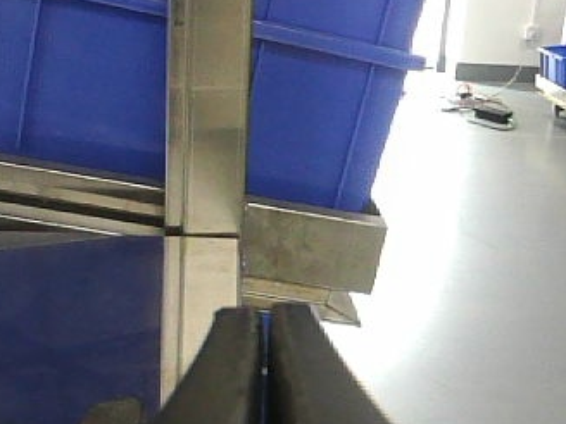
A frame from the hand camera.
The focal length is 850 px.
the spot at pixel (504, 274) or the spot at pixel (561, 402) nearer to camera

the spot at pixel (561, 402)

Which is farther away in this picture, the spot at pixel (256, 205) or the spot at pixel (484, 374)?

the spot at pixel (484, 374)

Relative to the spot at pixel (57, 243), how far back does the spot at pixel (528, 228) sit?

about 2.54m

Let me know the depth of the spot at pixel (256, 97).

about 0.74m

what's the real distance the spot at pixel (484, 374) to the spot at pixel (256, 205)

about 1.65m

